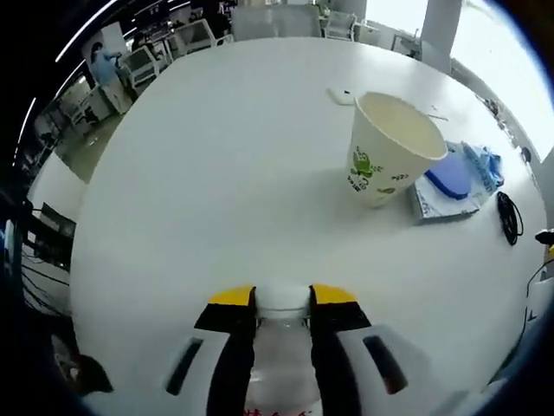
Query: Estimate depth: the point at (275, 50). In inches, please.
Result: Roughly 15.1 inches
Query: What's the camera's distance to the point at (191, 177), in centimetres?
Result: Roughly 17.5 centimetres
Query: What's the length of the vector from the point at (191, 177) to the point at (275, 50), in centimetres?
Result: Roughly 47.2 centimetres
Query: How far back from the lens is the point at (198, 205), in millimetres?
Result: Roughly 159 millimetres
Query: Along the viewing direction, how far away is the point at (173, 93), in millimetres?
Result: Roughly 288 millimetres
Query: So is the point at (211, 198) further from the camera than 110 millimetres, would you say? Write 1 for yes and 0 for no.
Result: 1
